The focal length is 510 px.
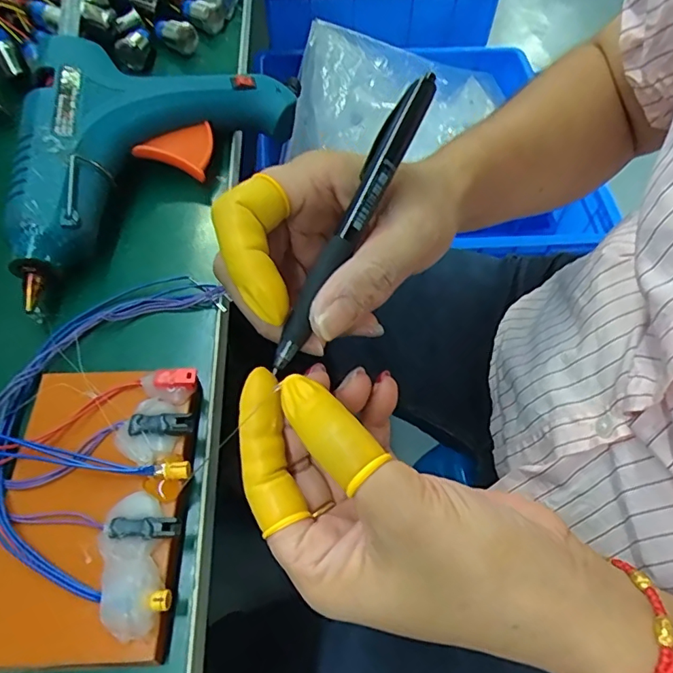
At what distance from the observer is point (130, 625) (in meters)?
0.185

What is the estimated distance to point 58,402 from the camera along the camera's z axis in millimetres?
236

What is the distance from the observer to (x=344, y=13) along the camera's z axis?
41.92 inches

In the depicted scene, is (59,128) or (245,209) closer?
(245,209)

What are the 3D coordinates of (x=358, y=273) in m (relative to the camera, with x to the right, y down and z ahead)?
(0.009, -0.024, 0.200)

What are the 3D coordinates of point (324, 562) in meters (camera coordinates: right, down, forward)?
(-0.004, 0.081, 0.183)

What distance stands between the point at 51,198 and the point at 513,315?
1.126 ft

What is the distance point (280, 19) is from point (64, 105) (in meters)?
0.845

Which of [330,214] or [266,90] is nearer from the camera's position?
[330,214]

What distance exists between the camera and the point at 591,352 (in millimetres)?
314

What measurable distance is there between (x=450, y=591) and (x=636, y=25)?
32.7 cm

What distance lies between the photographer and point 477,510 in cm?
17.1

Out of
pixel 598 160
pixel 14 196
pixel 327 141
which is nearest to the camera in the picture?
pixel 14 196

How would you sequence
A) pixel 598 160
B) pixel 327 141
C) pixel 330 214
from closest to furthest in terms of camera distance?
1. pixel 330 214
2. pixel 598 160
3. pixel 327 141

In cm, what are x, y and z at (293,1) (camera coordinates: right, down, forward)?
(-8.3, -65.1, 101.8)

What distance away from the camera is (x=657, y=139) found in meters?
0.374

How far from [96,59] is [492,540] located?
0.340 m

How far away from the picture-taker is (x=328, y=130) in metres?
0.737

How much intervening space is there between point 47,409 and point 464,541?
0.188m

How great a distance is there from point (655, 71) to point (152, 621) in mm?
380

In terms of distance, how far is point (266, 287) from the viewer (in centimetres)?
19.6

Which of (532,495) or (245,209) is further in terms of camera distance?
(532,495)

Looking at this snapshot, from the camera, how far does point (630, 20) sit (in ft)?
1.000
